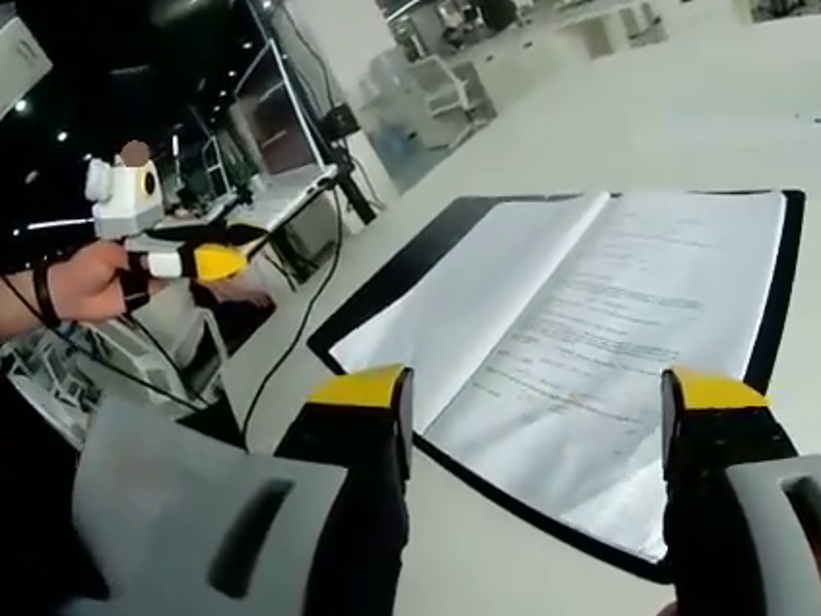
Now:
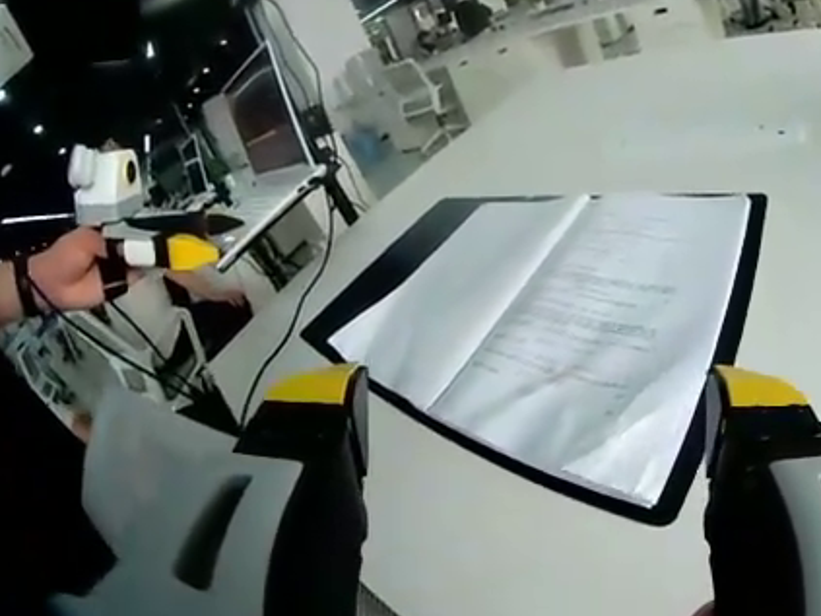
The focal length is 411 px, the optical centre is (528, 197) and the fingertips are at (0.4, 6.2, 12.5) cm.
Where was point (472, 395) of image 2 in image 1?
[469, 420]
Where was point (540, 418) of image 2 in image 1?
[542, 452]
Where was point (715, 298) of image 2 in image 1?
[747, 312]
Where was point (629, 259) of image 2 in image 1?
[651, 267]
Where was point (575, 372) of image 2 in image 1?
[582, 400]
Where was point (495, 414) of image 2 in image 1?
[494, 444]
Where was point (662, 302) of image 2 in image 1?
[686, 318]
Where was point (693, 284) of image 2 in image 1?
[722, 296]
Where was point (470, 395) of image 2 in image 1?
[467, 420]
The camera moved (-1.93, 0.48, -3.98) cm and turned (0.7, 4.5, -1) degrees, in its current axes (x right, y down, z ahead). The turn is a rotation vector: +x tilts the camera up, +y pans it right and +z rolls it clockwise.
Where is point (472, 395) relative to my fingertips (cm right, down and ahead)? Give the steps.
Match in image 1: (469, 420)
Lens distortion: noticeable, but triangulation still works here
Without the rotation = (469, 420) rotated by (-0.7, -4.5, 1) degrees = (431, 429)
Parallax in x = 431 - 472 = -41 px
Pixels from centre = 431 - 528 = -97 px
Depth = (focal length · move right - pixels from centre · move ahead) / parallax = (411 · (-1.93) - (-97) · (-3.98)) / (-41) = (-793.23 - 386.06) / (-41) = -1179.29 / (-41) = 28.8 cm
Right of the camera ≈ -4.3 cm
Down from the camera ≈ 15.2 cm
Offset = (right, down, depth) - fingertips = (-4.3, 15.2, 28.8) - (0.4, 6.2, 12.5) = (-4.7, 9.0, 16.3) cm
Would closing now pinch that exact spot? no
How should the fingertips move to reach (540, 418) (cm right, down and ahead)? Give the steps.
Match in image 1: (542, 452)
Lens distortion: too large to triangulate
Depth ≈ 24.6 cm
Right of the camera ≈ 0.8 cm
Down from the camera ≈ 14.8 cm
Offset = (right, down, depth) - fingertips = (0.8, 14.8, 24.6) - (0.4, 6.2, 12.5) = (0.4, 8.6, 12.1) cm
Would closing now pinch that exact spot? no
